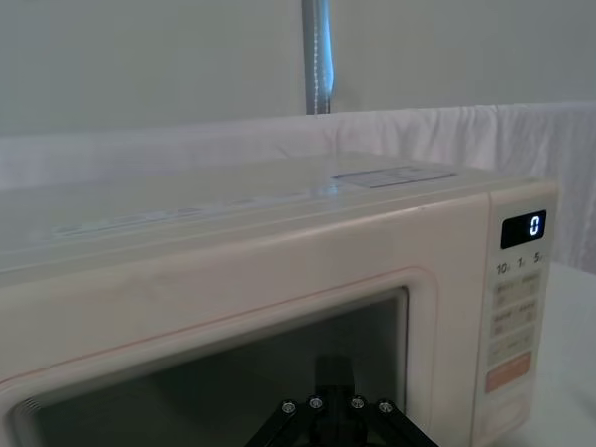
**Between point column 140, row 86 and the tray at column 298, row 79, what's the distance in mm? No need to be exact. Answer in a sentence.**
The camera can't see the tray from here.

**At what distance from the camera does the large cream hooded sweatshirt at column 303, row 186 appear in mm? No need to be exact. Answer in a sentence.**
This photo doesn't show any large cream hooded sweatshirt.

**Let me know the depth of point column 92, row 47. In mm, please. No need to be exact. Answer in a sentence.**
The range from the camera to point column 92, row 47 is 664 mm.

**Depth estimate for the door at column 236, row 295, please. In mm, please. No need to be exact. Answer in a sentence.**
The picture puts the door at column 236, row 295 at a depth of 204 mm.

